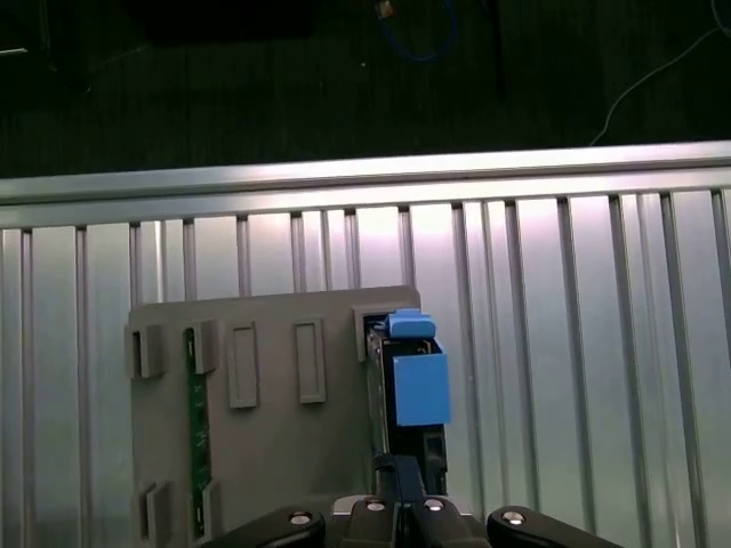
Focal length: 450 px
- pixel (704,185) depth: 33.8 centimetres.
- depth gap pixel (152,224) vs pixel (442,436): 15.4 centimetres.
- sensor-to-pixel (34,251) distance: 32.4 centimetres.
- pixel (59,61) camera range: 115.3 centimetres.
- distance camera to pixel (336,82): 116.8 centimetres.
